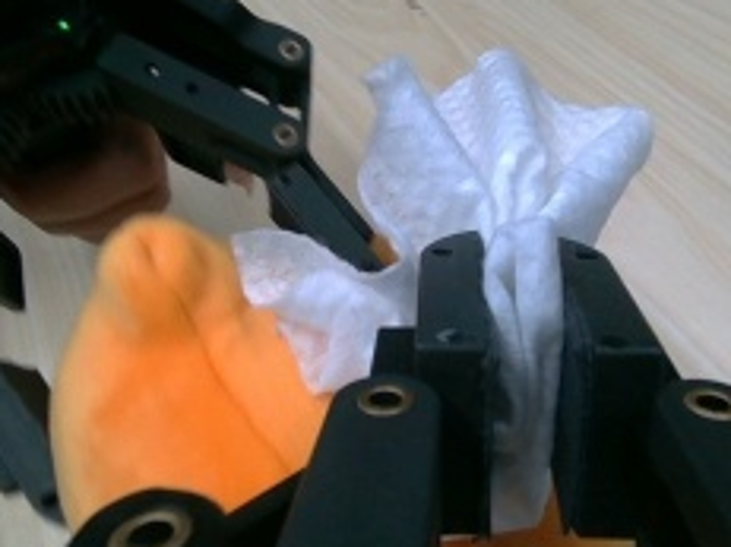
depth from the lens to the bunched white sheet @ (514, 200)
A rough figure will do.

About 106 mm.

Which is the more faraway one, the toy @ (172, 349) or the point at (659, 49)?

The point at (659, 49).

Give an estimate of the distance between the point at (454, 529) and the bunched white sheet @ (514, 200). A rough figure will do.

About 50 mm.

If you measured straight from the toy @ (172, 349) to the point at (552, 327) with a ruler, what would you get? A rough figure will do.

About 75 mm.

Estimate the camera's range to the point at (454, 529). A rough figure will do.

About 79 mm.

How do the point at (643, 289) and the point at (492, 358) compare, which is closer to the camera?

The point at (492, 358).

